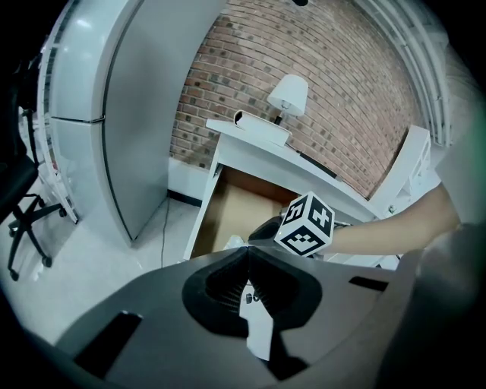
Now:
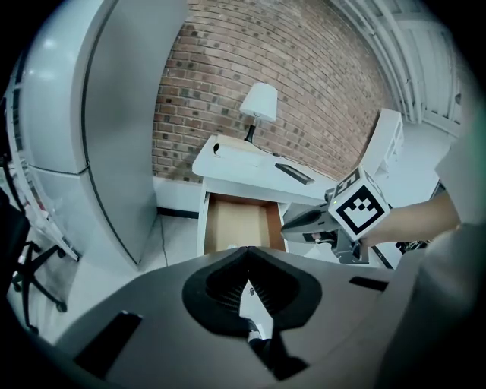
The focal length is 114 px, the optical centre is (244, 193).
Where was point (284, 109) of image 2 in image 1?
[313, 107]
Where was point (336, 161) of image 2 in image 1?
[361, 173]
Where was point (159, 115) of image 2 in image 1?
[185, 97]
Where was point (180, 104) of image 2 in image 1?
[208, 88]
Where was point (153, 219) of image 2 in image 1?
[160, 200]
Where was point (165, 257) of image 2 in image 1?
[163, 239]
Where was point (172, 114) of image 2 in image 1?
[199, 97]
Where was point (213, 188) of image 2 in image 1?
[227, 160]
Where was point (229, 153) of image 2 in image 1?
[252, 125]
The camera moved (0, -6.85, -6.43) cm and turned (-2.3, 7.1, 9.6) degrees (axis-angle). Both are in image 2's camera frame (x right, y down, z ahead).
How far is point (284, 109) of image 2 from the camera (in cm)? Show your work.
Match in image 1: (313, 107)
Lens distortion: too large to triangulate
Depth ≈ 69.8 cm
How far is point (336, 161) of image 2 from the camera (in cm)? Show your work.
Match in image 1: (361, 173)
Lens distortion: too large to triangulate
Depth ≈ 108.6 cm
